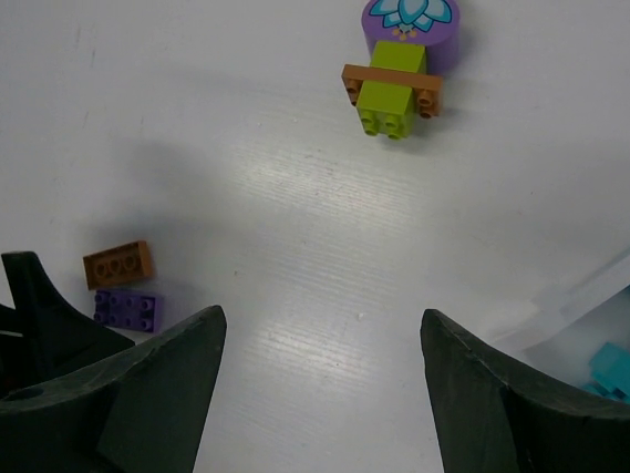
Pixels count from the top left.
**Question:** Of the lime green lego at [385, 104] or the purple lego at [122, 309], which would a left-moving sweep hit last?
**Answer:** The purple lego.

**Question:** If a cloth were dragged sideways across the view toward the left, which would be the final one it met, the lime green lego at [385, 104] or the orange plastic brick at [114, 266]?
**Answer:** The orange plastic brick.

